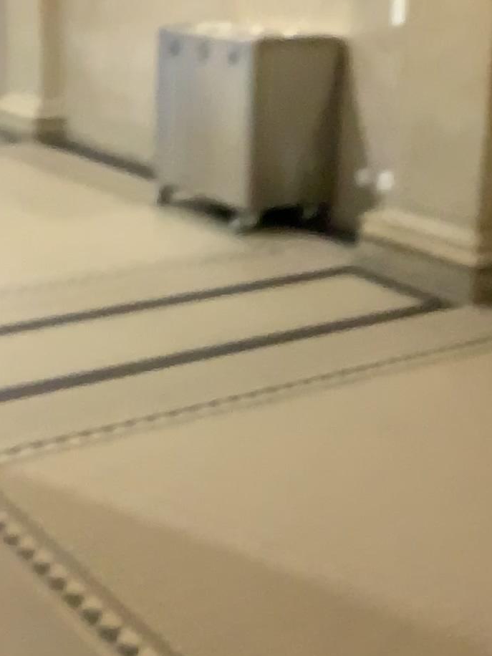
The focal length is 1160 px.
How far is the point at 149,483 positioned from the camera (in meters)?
3.23

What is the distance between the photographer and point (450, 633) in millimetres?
2623

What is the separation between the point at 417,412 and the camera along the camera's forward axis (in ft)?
12.5

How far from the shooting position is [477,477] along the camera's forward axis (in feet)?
11.0

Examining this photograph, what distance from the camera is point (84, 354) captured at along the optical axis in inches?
165

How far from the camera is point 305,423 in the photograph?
368 cm

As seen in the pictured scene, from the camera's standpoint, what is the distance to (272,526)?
3.04 m

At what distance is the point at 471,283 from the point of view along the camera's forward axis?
495 cm

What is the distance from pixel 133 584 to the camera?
2.74 meters
